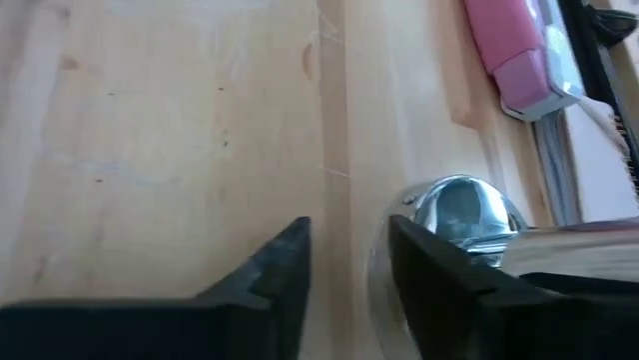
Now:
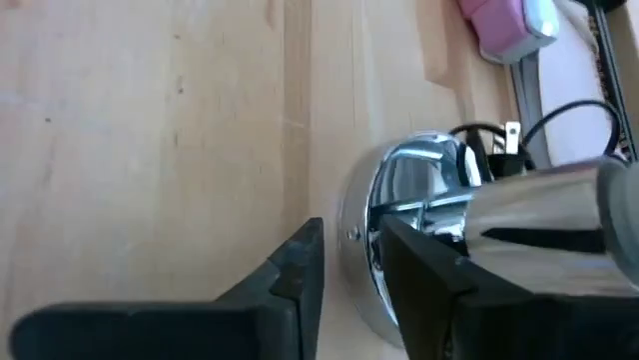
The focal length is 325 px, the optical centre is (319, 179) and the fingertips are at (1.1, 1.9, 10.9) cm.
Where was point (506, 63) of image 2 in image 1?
[528, 120]
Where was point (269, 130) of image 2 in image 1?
[310, 178]
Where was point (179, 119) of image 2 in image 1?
[224, 172]
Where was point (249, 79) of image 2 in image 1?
[290, 129]
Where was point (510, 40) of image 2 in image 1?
[532, 97]
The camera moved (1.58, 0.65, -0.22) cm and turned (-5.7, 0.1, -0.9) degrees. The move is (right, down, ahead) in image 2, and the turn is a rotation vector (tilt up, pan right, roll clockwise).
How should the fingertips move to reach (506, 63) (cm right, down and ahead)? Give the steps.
Same point in image 1: (528, 120)
Lens distortion: small
With the camera's turn undone = (528, 120) rotated by (5.7, -0.1, 0.9) degrees = (533, 89)
Shift in x = 533 − 506 = 27 px
Pixels from centre = 533 − 319 = 214 px
Depth = (focal length × move right − pixels from centre × move ahead) ÷ shift = (325 × 1.58 − 214 × (-0.22)) ÷ 27 = (513.5 − (-47.08)) ÷ 27 = 560.58 ÷ 27 = 20.8 cm
Right of the camera ≈ 12.1 cm
Down from the camera ≈ -7.5 cm
From the fingertips = (right, down, depth) − fingertips = (12.1, -7.5, 20.8) − (1.1, 1.9, 10.9) = (11.0, -9.4, 9.9) cm
Between the fingers? no
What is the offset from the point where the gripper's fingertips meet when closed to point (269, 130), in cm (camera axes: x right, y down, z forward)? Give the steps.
Same point in image 1: (310, 178)
Lens distortion: small
With the camera's turn undone = (310, 178) rotated by (5.7, -0.1, 0.9) degrees = (310, 145)
Shift in x = 310 − 269 = 41 px
Pixels from centre = 310 − 319 = -9 px
Depth = (focal length × move right − pixels from centre × move ahead) ÷ shift = (325 × 1.58 − (-9) × (-0.22)) ÷ 41 = (513.5 − 1.98) ÷ 41 = 511.52 ÷ 41 = 12.5 cm
Right of the camera = (x − centre x) × depth ÷ focal length = (269 − 319) × 12.5 ÷ 325 = -1.9 cm
Down from the camera = (y − centre y) × depth ÷ focal length = (130 − 179) × 12.5 ÷ 325 = -1.9 cm
From the fingertips = (right, down, depth) − fingertips = (-1.9, -1.9, 12.5) − (1.1, 1.9, 10.9) = (-3.0, -3.8, 1.6) cm
Between the fingers? no
